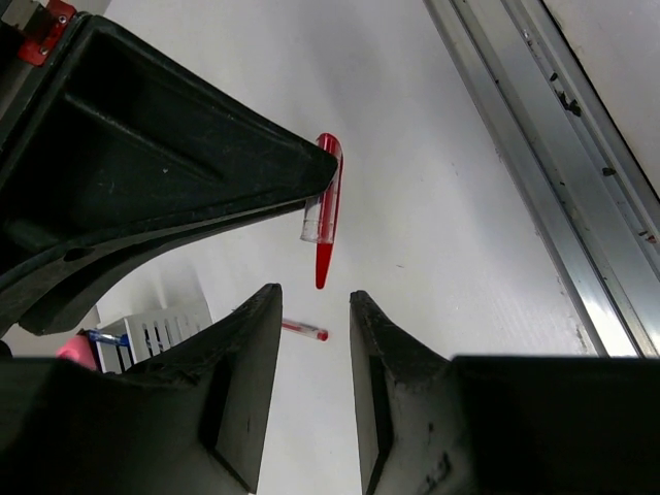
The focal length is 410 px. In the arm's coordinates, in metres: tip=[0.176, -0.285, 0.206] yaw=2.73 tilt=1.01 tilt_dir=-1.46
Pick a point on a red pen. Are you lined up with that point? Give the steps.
Red pen: pixel (322, 210)
Spot straight below the gripper: (484, 262)
Offset right in the picture ≈ 0.013 m, after correcting for the viewing angle (in raw pixels, the point is left of the landing spot)
Offset up in the picture ≈ 0.031 m
Picture right, in the arm's axes = (cos(yaw), sin(yaw)) = (cos(2.73), sin(2.73)) = (-0.916, 0.400)
Picture up, in the arm's axes = (-sin(yaw), cos(yaw)) = (-0.400, -0.916)
Move = offset right · picture right + offset up · picture up = 0.013 · (-0.916, 0.400) + 0.031 · (-0.400, -0.916) = (-0.024, -0.023) m
Target = tip + move = (0.176, -0.285) + (-0.024, -0.023) = (0.152, -0.308) m
Length of the move = √((-0.024)² + (-0.023)²) = 0.033 m
Lined up (within 0.02 m)? 0.033 ≥ 0.02, so no
